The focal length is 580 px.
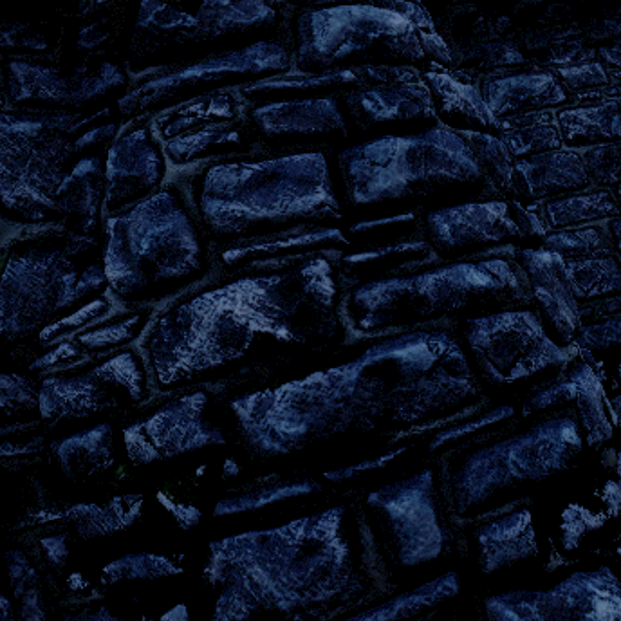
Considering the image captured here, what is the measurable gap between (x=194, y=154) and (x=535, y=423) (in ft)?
8.15

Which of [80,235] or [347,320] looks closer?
[347,320]

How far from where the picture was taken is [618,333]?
7916mm

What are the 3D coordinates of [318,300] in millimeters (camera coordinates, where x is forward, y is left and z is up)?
(3152, -23, 65)

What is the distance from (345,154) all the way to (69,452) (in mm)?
2374

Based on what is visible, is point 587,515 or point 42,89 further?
point 42,89

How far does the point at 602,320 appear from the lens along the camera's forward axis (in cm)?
790

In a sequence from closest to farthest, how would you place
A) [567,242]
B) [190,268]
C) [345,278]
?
1. [190,268]
2. [345,278]
3. [567,242]

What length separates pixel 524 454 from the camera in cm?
337

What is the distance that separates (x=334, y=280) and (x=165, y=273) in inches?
36.9

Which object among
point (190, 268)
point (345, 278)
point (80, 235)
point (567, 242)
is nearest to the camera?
point (190, 268)

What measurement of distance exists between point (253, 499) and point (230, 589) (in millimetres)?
452

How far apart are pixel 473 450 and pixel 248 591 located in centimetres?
140

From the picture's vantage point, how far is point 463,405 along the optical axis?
3.36 metres

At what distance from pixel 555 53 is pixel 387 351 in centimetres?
732

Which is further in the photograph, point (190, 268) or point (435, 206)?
point (435, 206)

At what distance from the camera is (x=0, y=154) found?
11.5 ft

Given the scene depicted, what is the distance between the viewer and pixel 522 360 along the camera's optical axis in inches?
140

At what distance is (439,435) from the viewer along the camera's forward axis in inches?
127

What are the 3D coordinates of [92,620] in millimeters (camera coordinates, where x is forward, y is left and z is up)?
(3068, 1183, -1650)

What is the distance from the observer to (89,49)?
3840 millimetres

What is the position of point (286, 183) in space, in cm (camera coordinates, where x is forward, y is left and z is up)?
(327, 16, 74)

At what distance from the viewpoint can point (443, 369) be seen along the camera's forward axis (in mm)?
3313
